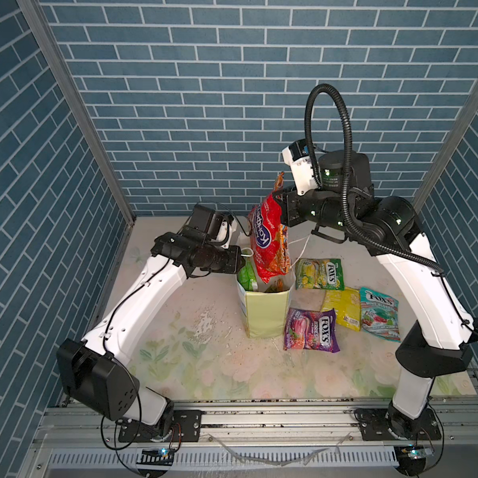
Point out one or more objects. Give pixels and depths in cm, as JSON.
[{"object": "purple Fox's candy packet", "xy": [304, 330], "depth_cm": 88.0}, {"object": "teal Fox's candy packet", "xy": [380, 320], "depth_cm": 89.5}, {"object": "aluminium mounting rail", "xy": [237, 439], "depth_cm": 74.5}]
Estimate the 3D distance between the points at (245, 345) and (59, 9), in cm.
101.3
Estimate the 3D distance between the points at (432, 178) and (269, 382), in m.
0.933
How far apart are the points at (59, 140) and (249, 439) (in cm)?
96.7
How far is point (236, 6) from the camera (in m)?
0.717
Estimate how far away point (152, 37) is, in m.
0.768
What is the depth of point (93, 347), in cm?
41.7
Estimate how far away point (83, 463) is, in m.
0.707
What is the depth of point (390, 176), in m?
1.118
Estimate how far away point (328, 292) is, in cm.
98.7
